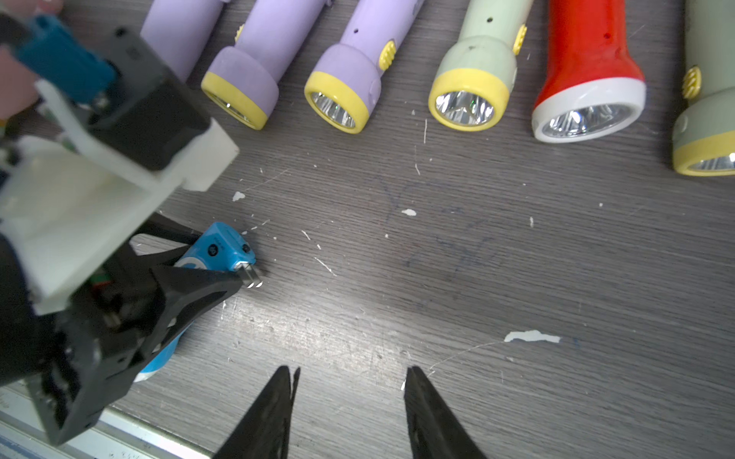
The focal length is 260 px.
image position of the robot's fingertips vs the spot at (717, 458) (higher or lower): higher
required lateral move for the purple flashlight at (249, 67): left
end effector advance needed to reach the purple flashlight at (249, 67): 131 mm
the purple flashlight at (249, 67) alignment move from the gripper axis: 70 mm left and 102 mm up
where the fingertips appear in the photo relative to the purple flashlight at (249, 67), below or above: below
